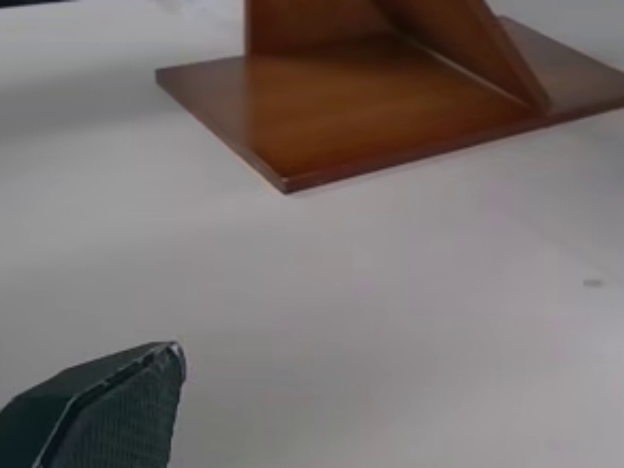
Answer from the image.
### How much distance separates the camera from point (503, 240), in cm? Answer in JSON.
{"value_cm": 39.6}

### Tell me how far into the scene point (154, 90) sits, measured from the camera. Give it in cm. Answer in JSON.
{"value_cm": 52.3}

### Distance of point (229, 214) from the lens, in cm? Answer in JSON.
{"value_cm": 40.8}

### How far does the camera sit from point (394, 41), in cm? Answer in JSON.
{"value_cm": 59.6}

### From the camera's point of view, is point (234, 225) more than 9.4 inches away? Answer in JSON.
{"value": true}

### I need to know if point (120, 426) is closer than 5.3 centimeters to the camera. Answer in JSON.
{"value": false}

